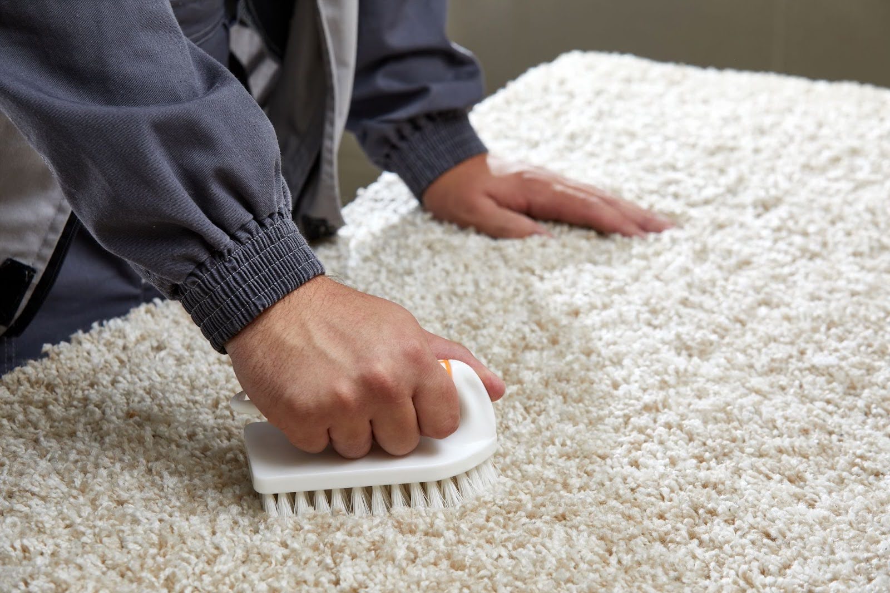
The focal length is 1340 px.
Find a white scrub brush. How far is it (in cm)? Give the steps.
Pixel: (377, 468)
Edges: (252, 478), (495, 449)
Size in pixels = √((495 − 252)² + (478 − 449)²) = 245 px
Physical size ≈ 14.3 cm
Depth = focal length × physical size / size in pixels = 1340 × 14.3 / 245 = 78.2 cm
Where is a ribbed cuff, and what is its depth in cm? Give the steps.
Pixel: (248, 277)
Edges: (195, 321), (302, 236)
Size in pixels = √((302 − 195)² + (321 − 236)²) = 137 px
Physical size ≈ 7.8 cm
Depth = focal length × physical size / size in pixels = 1340 × 7.8 / 137 = 76.3 cm
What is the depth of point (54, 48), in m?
0.734
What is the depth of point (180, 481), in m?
0.797
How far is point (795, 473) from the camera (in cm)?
82.1
